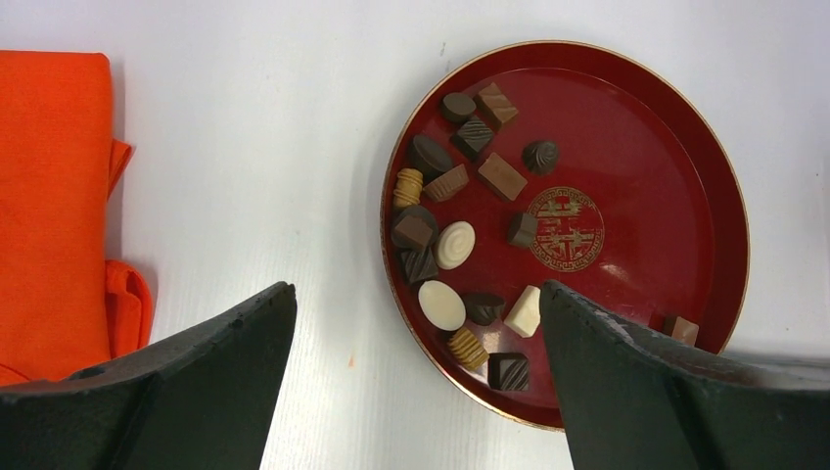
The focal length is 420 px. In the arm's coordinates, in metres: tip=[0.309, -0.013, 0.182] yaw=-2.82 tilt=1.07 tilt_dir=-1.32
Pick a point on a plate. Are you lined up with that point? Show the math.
Plate: at (636, 176)
Spot straight below the gripper: (387, 301)
Error right in the picture ≈ 0.212 m
Error up in the picture ≈ 0.105 m
Picture right, in the arm's axes = (cos(yaw), sin(yaw)) = (cos(-2.82), sin(-2.82)) = (-0.949, -0.316)
Picture up, in the arm's axes = (-sin(yaw), cos(yaw)) = (0.316, -0.949)
Move = error right × picture right + error up × picture up = 0.212 × (-0.949, -0.316) + 0.105 × (0.316, -0.949) = (-0.168, -0.167) m
Target = tip + move = (0.309, -0.013) + (-0.168, -0.167) = (0.141, -0.180) m
Distance to move = √((-0.168)² + (-0.167)²) = 0.237 m
Lined up (within 0.02 m)? 0.237 ≥ 0.02, so no
